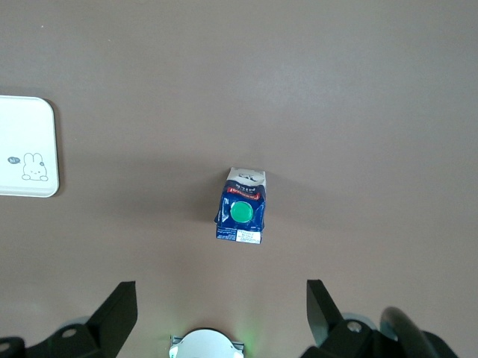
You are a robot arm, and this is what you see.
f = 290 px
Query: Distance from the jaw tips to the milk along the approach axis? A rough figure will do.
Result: 0.28 m
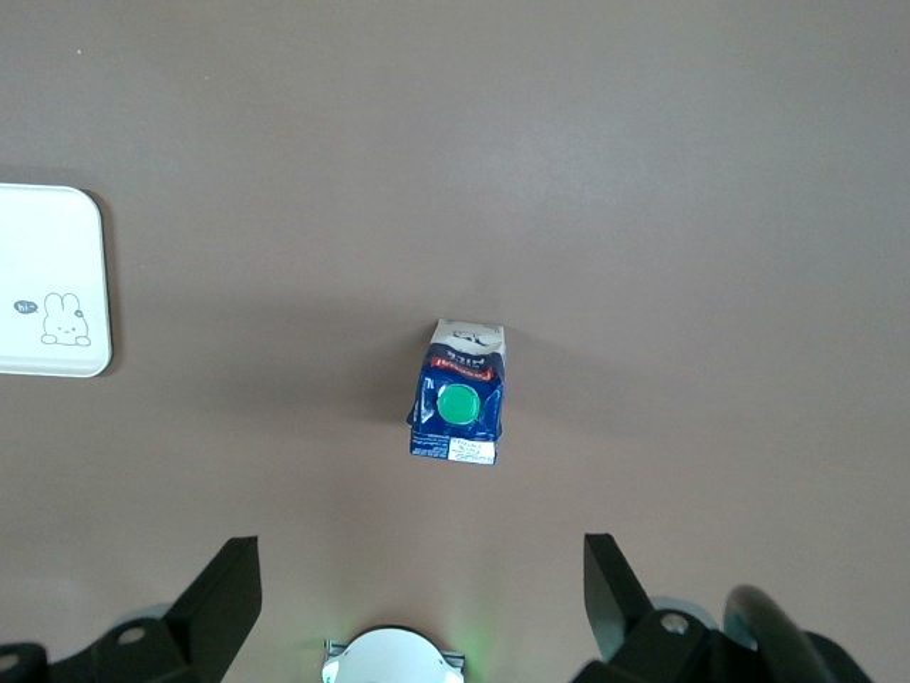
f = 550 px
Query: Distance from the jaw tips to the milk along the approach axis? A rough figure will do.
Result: 0.28 m
